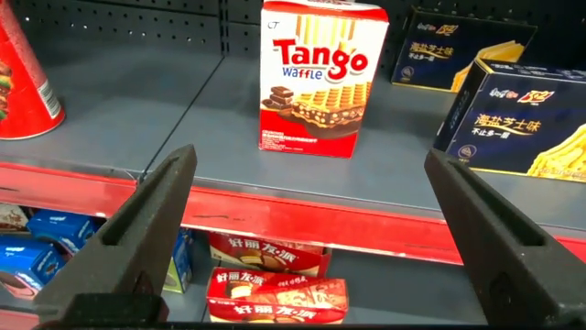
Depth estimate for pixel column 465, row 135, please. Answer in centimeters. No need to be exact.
29 cm
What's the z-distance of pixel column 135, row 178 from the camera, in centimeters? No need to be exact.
27 cm
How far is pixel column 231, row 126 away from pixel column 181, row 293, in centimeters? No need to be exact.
41 cm
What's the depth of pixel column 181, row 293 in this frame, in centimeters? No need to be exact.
58 cm
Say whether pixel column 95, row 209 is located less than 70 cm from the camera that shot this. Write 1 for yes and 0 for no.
1
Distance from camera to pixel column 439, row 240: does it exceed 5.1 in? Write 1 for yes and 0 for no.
1
